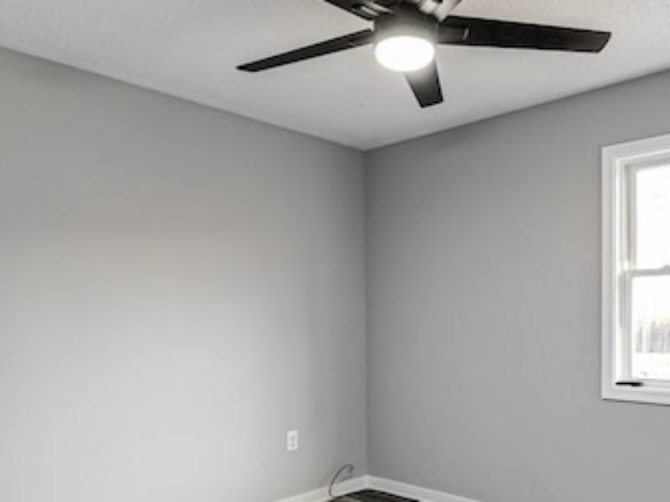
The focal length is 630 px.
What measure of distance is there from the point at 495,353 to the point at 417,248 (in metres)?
0.94

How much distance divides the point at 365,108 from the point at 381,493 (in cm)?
260

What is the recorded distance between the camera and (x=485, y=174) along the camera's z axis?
3.88 m

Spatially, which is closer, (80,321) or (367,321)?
(80,321)

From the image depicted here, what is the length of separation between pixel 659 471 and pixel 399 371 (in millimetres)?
1860

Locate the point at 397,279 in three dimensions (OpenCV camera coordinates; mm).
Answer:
(459, 214, 4414)

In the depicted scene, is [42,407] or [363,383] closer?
[42,407]

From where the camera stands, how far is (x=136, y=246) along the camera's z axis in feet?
11.5

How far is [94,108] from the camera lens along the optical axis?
344cm

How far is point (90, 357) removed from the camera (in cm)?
328

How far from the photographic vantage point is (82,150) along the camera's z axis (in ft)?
11.1

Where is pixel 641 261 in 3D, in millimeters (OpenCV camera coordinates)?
(1654, 59, 3209)

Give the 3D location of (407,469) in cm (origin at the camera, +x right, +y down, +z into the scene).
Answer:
(51, 152, 421)

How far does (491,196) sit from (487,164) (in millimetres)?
204

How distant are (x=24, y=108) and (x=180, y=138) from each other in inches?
30.8

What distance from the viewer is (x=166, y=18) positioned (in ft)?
9.25

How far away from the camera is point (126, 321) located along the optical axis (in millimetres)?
3421

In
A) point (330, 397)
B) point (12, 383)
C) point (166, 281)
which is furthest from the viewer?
point (330, 397)

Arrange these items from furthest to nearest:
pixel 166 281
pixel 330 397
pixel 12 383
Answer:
pixel 330 397, pixel 166 281, pixel 12 383

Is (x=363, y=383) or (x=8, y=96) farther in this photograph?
(x=363, y=383)

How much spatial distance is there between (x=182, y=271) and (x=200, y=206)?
40 cm

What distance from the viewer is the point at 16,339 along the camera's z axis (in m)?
3.07

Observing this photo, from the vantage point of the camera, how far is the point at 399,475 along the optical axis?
168 inches
